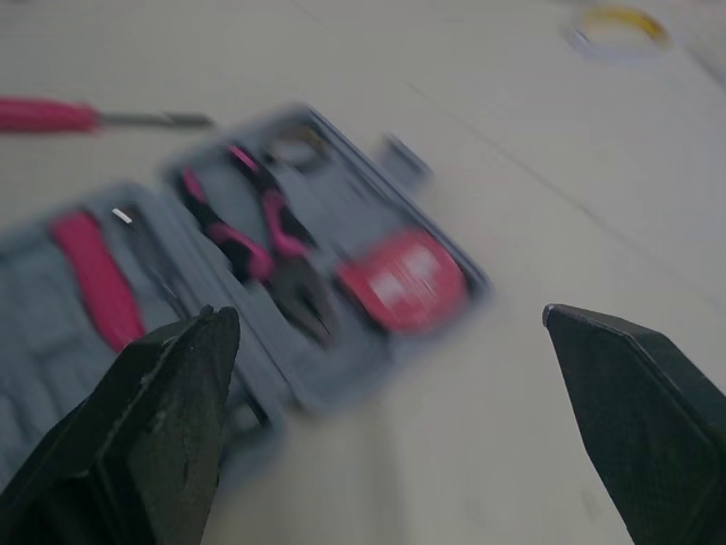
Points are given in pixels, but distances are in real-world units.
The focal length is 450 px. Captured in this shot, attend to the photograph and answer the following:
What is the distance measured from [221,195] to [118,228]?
6.4cm

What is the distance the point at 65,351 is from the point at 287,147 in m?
0.180

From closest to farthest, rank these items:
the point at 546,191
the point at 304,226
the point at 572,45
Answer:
the point at 304,226 < the point at 546,191 < the point at 572,45

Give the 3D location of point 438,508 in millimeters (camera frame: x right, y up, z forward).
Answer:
(33, -104, 199)

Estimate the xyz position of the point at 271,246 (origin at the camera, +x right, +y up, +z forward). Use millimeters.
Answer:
(-54, 16, 257)

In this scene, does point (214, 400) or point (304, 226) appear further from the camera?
point (304, 226)

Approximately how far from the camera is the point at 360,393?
0.213 meters

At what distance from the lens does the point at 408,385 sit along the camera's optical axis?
22.9cm

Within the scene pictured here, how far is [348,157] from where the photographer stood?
295 mm

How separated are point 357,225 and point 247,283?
2.90 inches

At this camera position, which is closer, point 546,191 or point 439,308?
point 439,308

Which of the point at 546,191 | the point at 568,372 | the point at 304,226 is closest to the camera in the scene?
the point at 568,372

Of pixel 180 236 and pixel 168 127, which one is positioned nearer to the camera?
pixel 180 236

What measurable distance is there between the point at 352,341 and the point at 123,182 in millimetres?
198

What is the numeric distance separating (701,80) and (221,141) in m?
0.406

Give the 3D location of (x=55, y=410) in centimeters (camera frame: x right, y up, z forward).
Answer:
(-14.7, -6.4, 20.9)

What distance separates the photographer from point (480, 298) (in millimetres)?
235

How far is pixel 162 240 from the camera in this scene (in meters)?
0.258

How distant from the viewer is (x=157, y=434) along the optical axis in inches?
2.34

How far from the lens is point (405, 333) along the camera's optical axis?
0.223 metres

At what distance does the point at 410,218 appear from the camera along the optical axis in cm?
26.9

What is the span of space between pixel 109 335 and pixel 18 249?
0.302 feet

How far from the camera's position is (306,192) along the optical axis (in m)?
0.285
